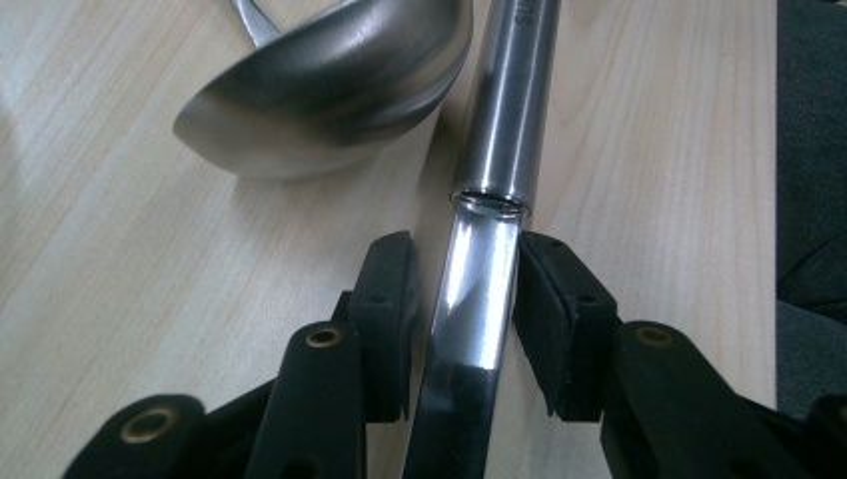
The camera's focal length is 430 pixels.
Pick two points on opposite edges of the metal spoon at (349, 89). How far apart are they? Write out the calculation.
True span ≈ 4.5 cm
Edge pixels: (204, 89), (446, 89)
Apparent span = 446 − 204 = 242 px
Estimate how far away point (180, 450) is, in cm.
5.2
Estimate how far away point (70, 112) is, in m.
0.119
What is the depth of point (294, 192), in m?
0.117
